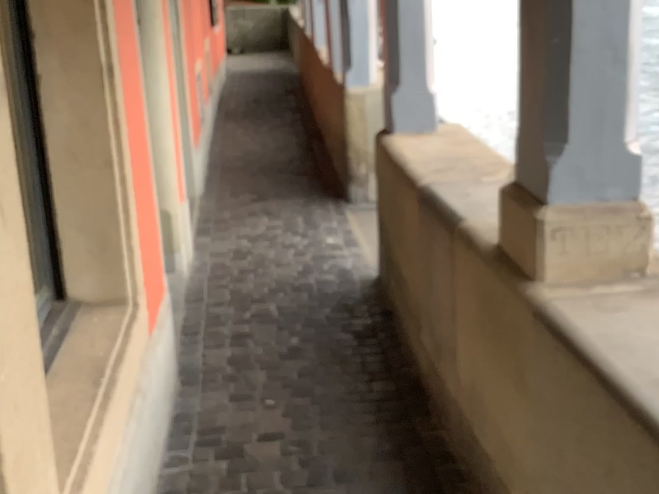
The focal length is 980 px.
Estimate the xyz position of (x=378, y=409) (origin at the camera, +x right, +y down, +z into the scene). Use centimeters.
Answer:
(17, 57, 344)

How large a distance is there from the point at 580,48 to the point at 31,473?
1.51 metres

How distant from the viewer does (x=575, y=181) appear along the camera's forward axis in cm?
235

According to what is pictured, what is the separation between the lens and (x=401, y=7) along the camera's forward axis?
440 centimetres

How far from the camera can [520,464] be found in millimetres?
2403

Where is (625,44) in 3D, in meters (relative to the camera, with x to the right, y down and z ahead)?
(0.69, -0.47, 2.30)

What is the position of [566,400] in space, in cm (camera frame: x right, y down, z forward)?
(49, 32, 204)

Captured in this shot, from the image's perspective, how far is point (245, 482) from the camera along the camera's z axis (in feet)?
9.66

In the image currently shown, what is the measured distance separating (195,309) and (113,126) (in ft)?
6.12

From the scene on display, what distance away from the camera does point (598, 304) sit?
2213mm

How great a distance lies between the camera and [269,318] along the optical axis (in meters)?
4.42

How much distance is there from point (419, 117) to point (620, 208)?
2173mm

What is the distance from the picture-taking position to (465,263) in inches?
114

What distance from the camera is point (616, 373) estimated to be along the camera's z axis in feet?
6.09

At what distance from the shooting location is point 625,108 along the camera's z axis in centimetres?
234
